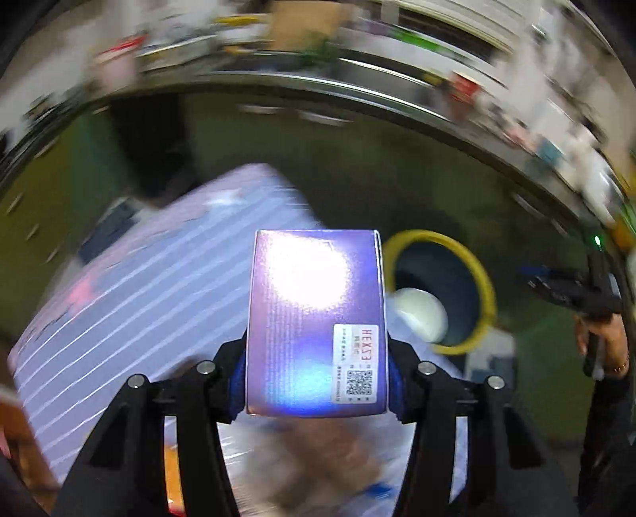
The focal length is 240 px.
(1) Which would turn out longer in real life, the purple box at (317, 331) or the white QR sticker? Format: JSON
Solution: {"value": "purple box"}
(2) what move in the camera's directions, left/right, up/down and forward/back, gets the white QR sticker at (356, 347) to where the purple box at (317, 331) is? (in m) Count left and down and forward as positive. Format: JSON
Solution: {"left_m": 0.014, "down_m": -0.006, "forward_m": 0.003}
